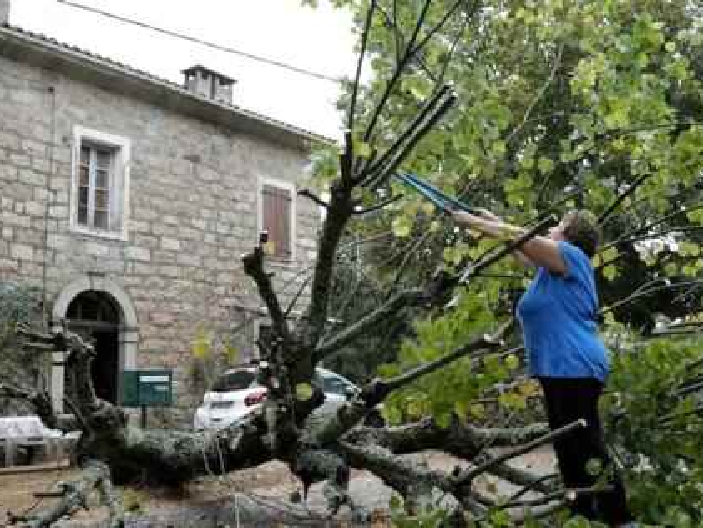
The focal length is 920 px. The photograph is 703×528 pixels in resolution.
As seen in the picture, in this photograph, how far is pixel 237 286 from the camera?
1484cm

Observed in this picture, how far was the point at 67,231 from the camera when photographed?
12.7m

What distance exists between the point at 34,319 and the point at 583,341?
9.83 metres

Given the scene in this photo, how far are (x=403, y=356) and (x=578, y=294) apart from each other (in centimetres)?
73

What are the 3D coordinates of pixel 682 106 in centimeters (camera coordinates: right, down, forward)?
(465, -222, 1259)

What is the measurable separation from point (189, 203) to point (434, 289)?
1129cm

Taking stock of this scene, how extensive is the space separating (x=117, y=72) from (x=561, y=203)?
31.9 feet

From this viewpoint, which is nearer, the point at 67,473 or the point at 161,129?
the point at 67,473

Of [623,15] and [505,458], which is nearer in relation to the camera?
[505,458]

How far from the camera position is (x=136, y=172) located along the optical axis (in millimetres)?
13637

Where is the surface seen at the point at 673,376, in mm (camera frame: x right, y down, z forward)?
(1401, 491, 3895)

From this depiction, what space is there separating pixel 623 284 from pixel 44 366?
8.03 m

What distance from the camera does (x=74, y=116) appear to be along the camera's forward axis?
42.6 ft

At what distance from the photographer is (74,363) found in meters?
4.04

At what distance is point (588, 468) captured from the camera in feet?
10.7

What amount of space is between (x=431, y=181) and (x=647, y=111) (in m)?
1.10

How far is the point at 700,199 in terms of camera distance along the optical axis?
5.61 m

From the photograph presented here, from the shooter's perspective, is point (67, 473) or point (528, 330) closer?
point (528, 330)

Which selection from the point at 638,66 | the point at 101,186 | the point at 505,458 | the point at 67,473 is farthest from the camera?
the point at 101,186

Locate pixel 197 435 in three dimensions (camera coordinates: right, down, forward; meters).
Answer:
(-0.86, 0.96, 5.22)

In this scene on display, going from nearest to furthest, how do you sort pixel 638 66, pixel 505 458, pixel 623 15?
pixel 505 458 → pixel 638 66 → pixel 623 15

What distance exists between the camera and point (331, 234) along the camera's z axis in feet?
11.3

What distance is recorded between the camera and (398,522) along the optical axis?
340 cm
